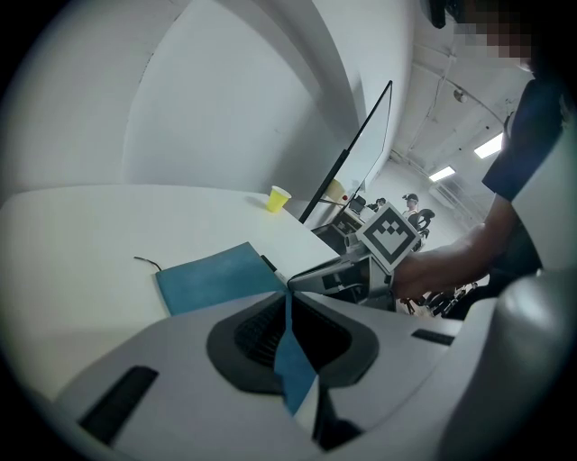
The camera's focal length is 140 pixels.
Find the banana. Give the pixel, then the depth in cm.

Banana not found

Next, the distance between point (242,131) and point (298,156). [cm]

47.4 cm

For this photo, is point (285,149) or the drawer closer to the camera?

Not in view

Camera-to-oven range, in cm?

Oven not found

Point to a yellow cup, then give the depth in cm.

(278,198), 44.1 cm

